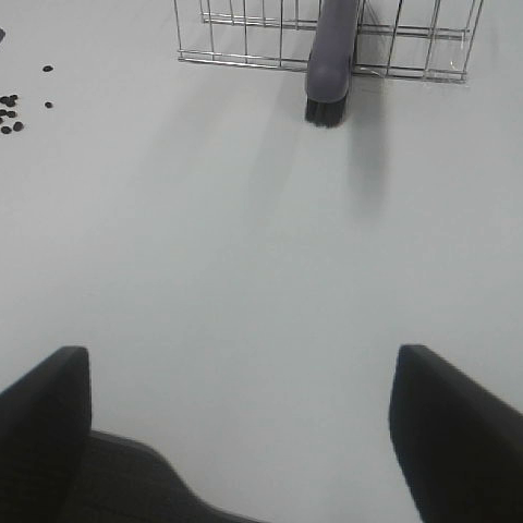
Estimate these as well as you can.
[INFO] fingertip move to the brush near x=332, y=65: Right 2.5 inches, up 2.1 inches and forward 10.2 inches
